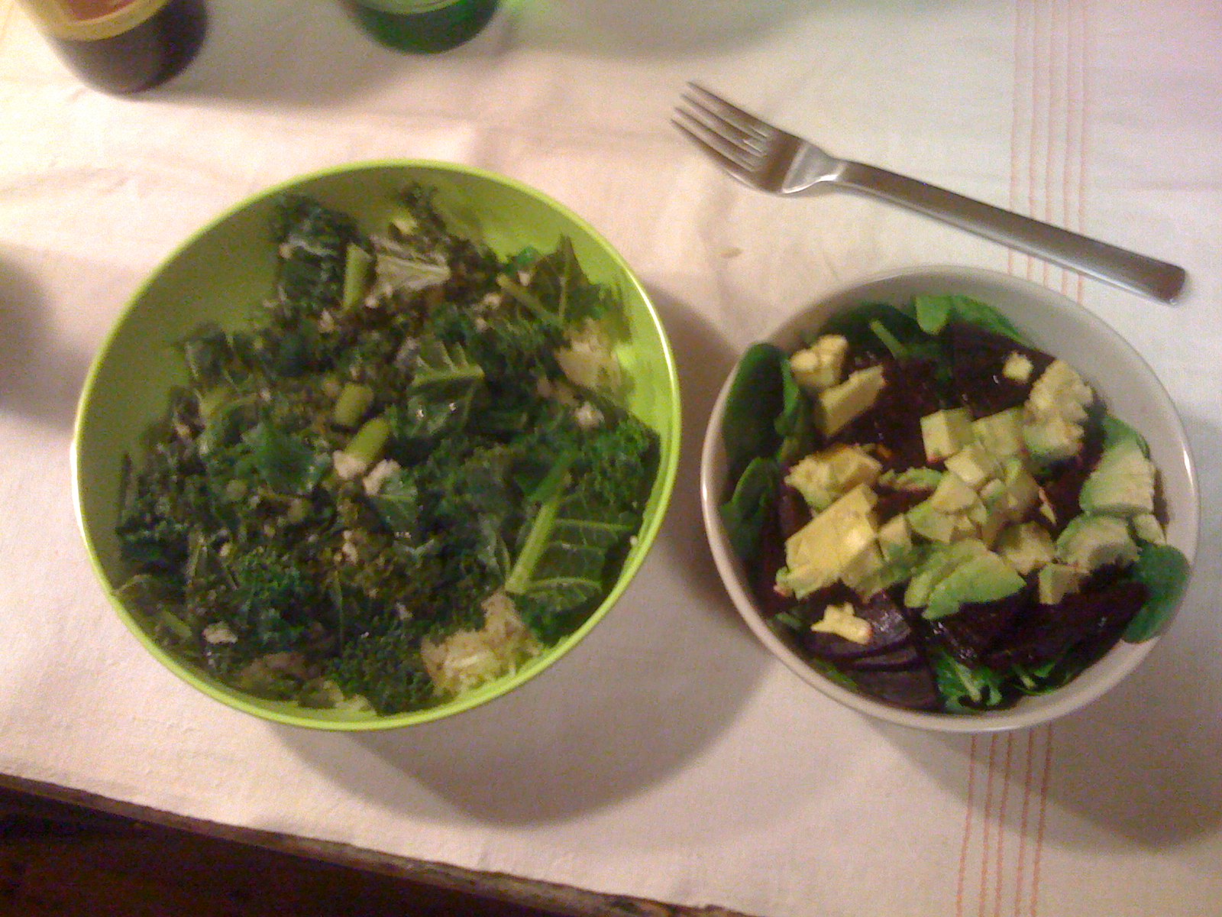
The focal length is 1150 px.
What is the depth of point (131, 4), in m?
0.444
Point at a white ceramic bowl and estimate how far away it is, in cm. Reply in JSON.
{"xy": [1052, 338], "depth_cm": 37.8}
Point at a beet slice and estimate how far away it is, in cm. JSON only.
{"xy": [1068, 625], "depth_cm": 34.2}
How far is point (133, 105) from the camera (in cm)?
49.5
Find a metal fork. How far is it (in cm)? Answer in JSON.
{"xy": [818, 171], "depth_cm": 45.6}
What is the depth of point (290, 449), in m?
0.386
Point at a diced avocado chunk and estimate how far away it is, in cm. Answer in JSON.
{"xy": [828, 543], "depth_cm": 35.0}
